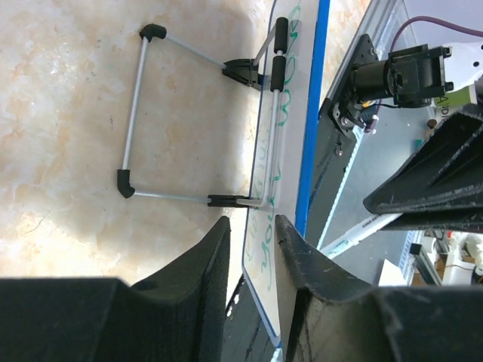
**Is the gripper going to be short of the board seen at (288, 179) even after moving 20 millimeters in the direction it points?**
yes

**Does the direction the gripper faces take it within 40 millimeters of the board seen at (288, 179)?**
yes

